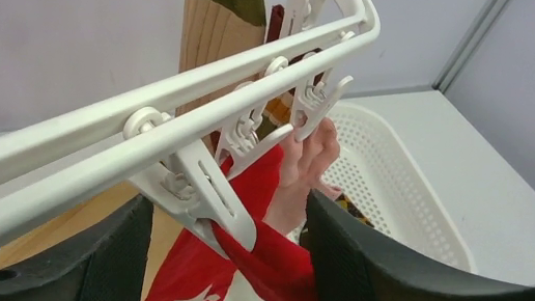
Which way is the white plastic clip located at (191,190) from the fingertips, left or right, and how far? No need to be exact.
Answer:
left by 13 mm
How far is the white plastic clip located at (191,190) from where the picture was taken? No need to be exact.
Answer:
152 mm
